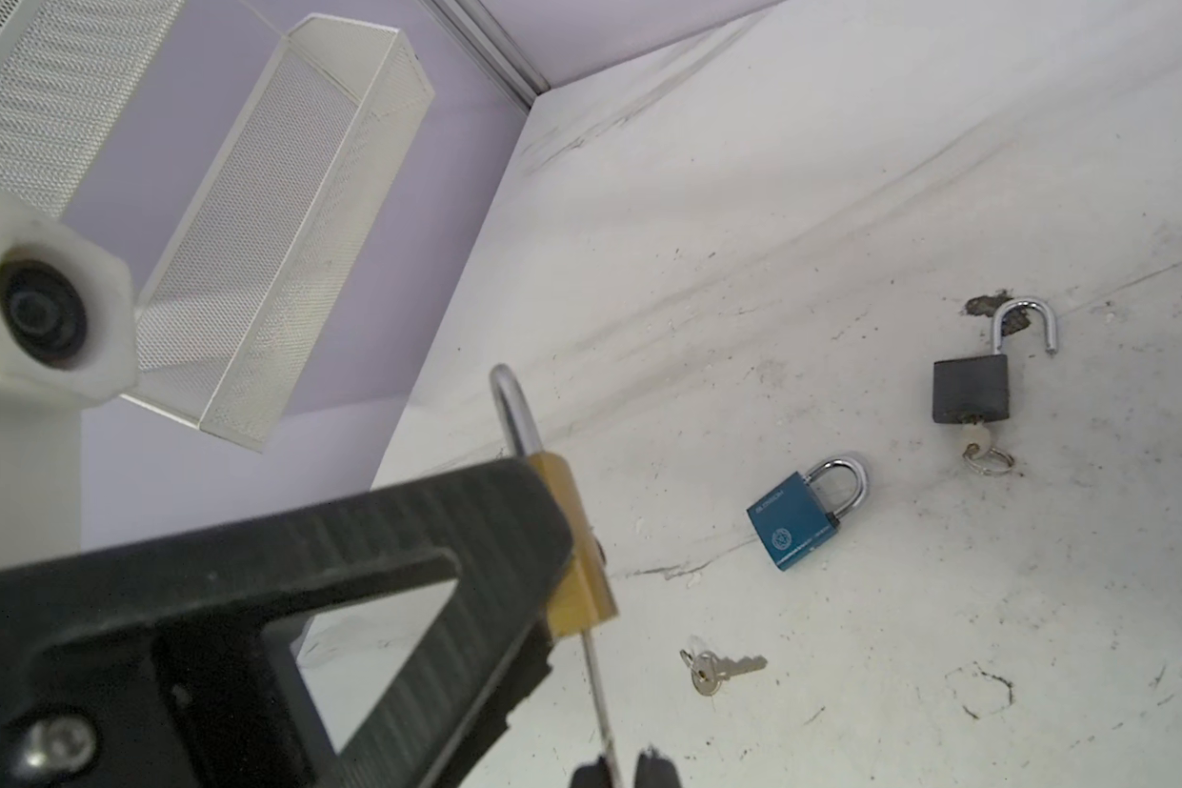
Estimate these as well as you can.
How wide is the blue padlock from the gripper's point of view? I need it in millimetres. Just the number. 36
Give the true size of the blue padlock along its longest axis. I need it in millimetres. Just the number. 63
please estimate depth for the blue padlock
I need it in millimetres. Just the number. 331
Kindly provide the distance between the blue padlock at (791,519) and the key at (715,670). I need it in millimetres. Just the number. 85
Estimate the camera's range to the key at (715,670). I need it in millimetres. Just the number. 340
